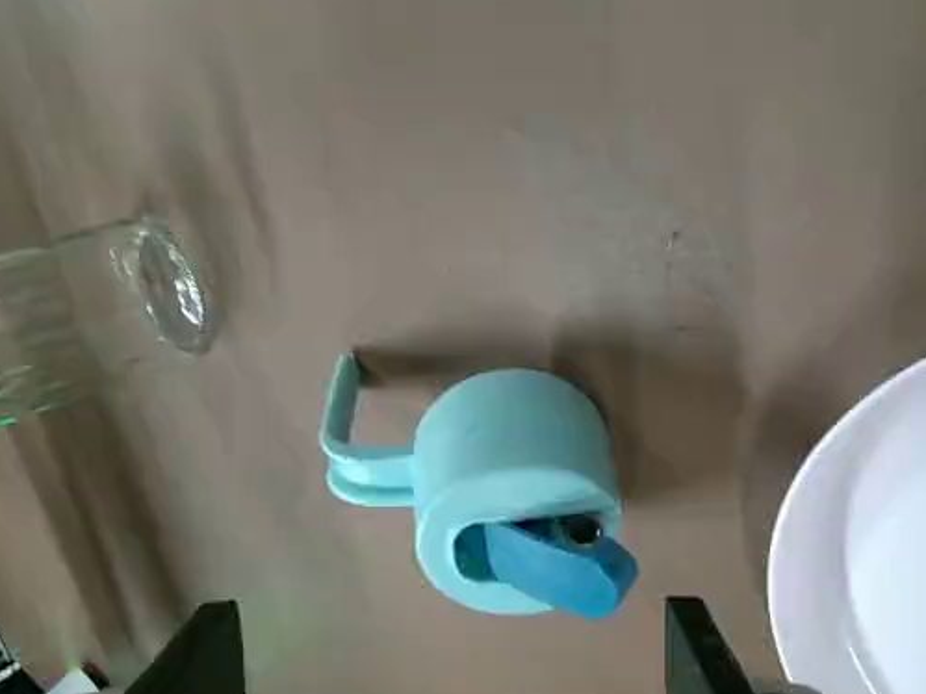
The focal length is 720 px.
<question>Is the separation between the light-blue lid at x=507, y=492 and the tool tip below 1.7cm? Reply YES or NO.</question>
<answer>NO</answer>
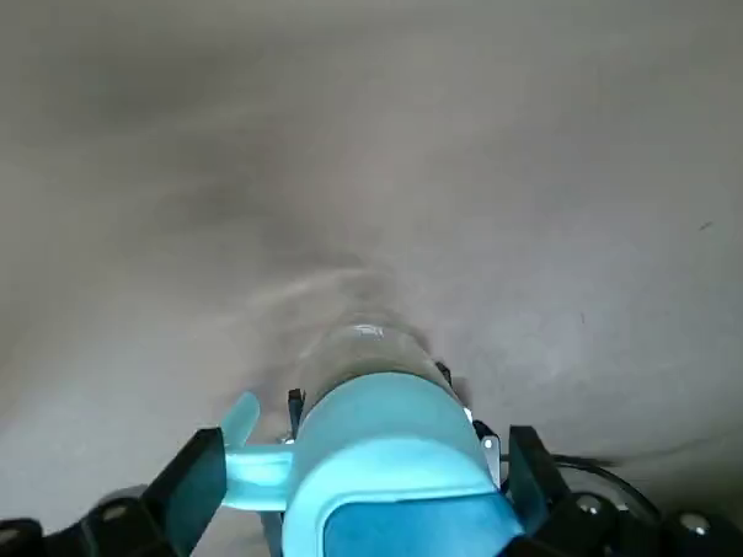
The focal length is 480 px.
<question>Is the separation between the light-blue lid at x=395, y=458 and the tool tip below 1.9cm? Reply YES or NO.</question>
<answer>NO</answer>
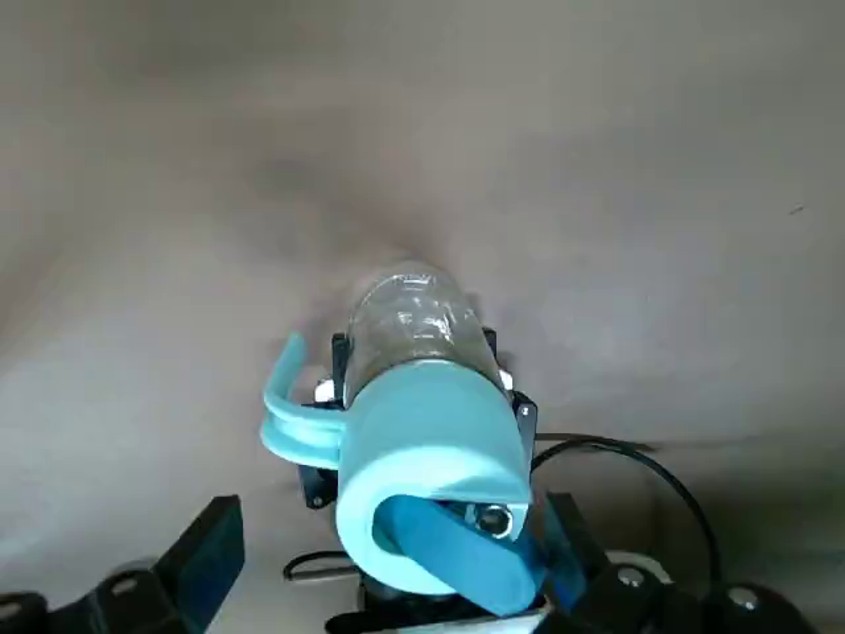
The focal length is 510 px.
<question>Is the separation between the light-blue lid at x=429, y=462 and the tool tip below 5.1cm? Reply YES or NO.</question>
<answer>YES</answer>
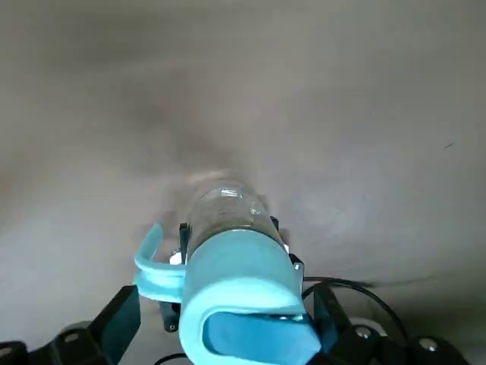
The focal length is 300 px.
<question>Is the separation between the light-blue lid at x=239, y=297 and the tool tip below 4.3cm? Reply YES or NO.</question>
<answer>YES</answer>
